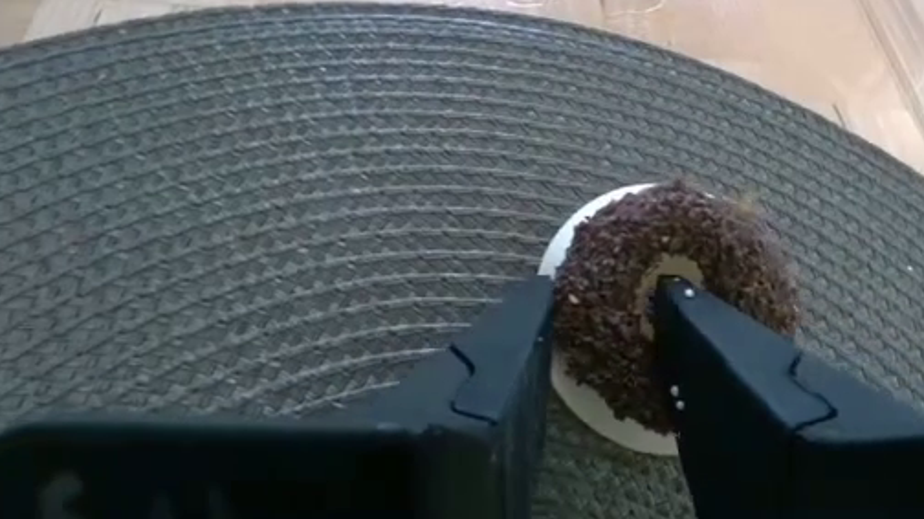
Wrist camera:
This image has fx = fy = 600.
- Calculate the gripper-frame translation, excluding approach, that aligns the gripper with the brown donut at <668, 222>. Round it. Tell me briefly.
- Roughly 1 centimetre to the right and 2 centimetres up.
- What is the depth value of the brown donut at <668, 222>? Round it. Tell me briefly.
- Close to 10 centimetres.
